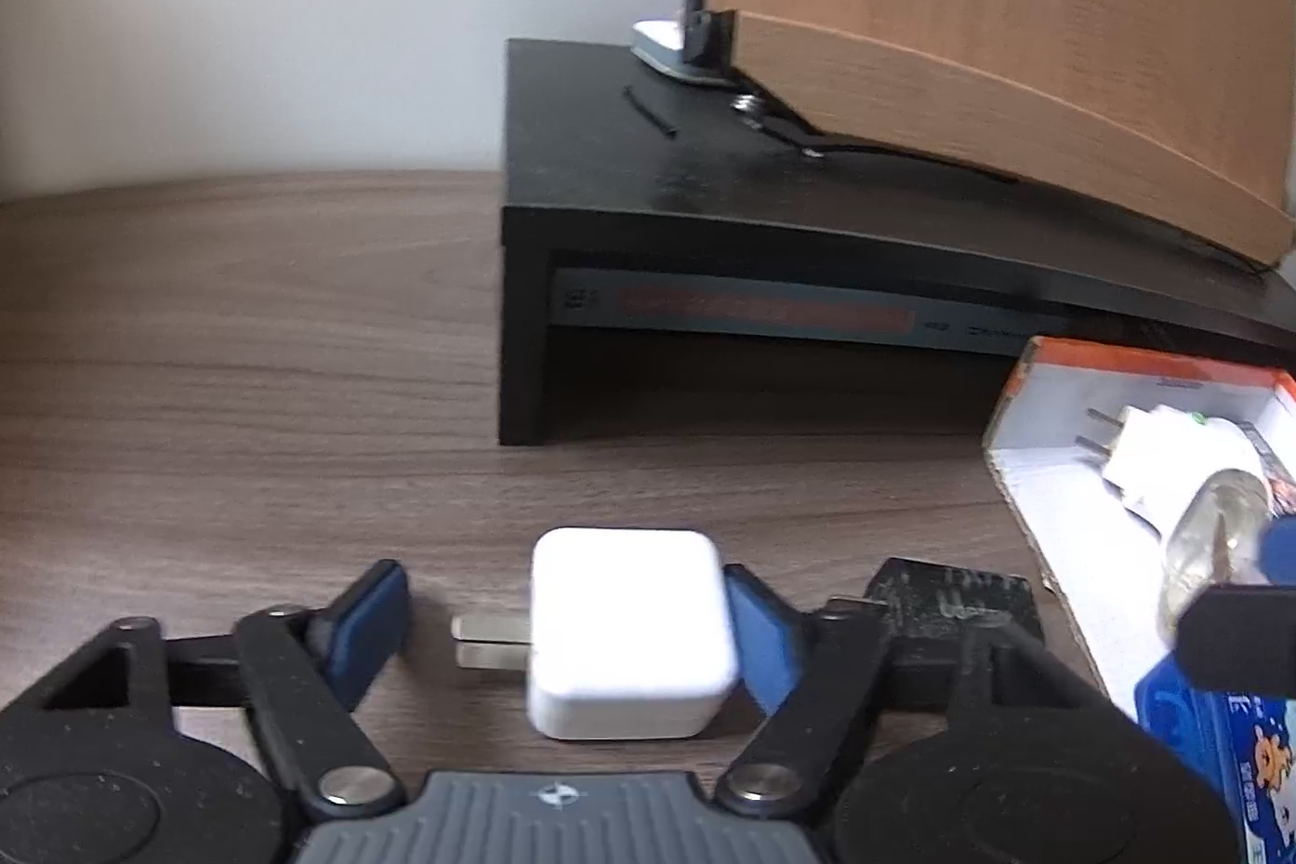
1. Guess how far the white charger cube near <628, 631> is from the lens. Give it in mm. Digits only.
124
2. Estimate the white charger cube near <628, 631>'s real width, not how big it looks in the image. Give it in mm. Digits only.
39
